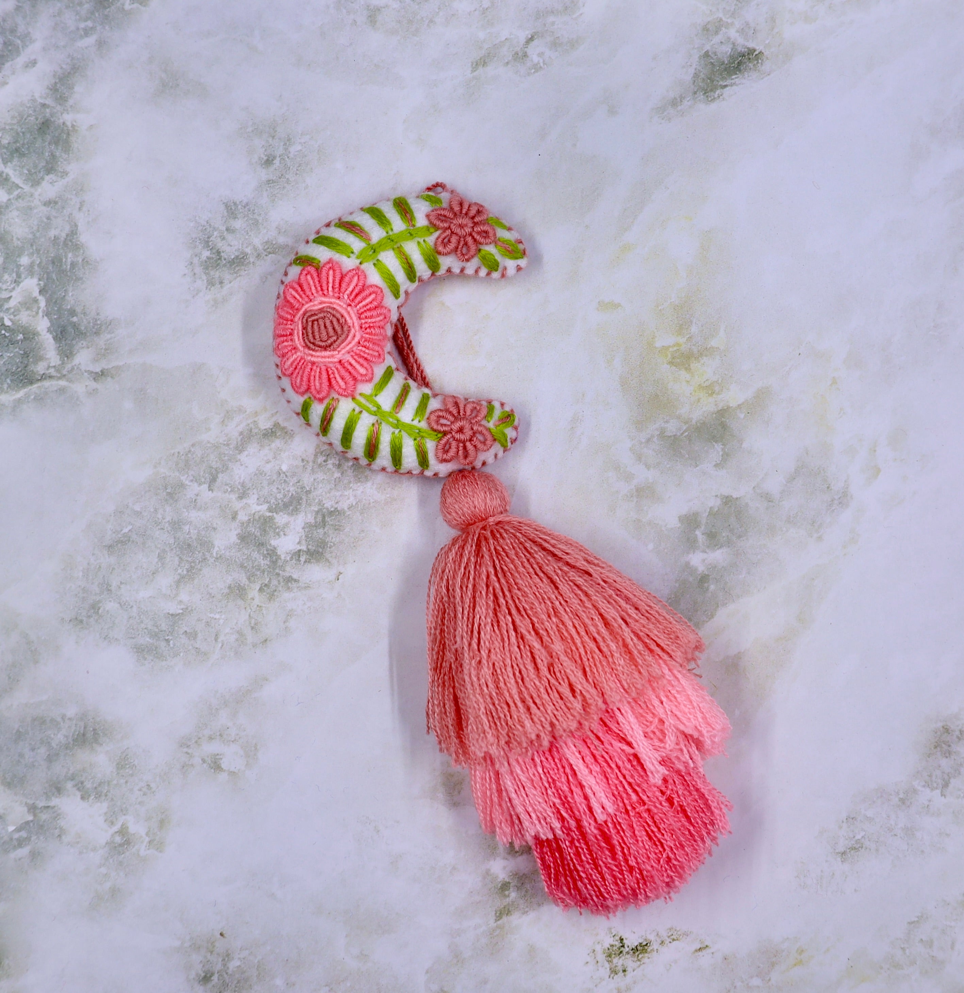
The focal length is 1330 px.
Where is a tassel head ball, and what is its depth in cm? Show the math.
Location: (472, 498)
Opposite edges: (442, 506), (507, 491)
Size in pixels = √((507 - 442)² + (506 - 491)²) = 67 px
Actual size ≈ 1.8 cm
Distance from the camera = focal length · actual size / size in pixels = 1330 · 1.8 / 67 = 35.7 cm
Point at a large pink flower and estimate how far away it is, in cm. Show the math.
Location: (330, 331)
Opposite edges: (321, 399), (337, 263)
Size in pixels = √((337 - 321)² + (399 - 263)²) = 137 px
Actual size ≈ 3.5 cm
Distance from the camera = focal length · actual size / size in pixels = 1330 · 3.5 / 137 = 34.0 cm
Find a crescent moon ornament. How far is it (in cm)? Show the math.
Location: (507, 580)
Opposite edges: (338, 217), (666, 898)
Size in pixels = √((666 - 338)² + (898 - 217)²) = 756 px
Actual size ≈ 19.3 cm
Distance from the camera = focal length · actual size / size in pixels = 1330 · 19.3 / 756 = 34.0 cm
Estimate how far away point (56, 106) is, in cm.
36.5
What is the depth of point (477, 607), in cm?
33.7
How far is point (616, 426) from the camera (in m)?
0.368
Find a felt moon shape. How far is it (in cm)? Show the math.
Location: (371, 322)
Opposite edges: (383, 469), (395, 197)
Size in pixels = √((395 - 383)² + (469 - 197)²) = 272 px
Actual size ≈ 7.1 cm
Distance from the camera = focal length · actual size / size in pixels = 1330 · 7.1 / 272 = 34.7 cm
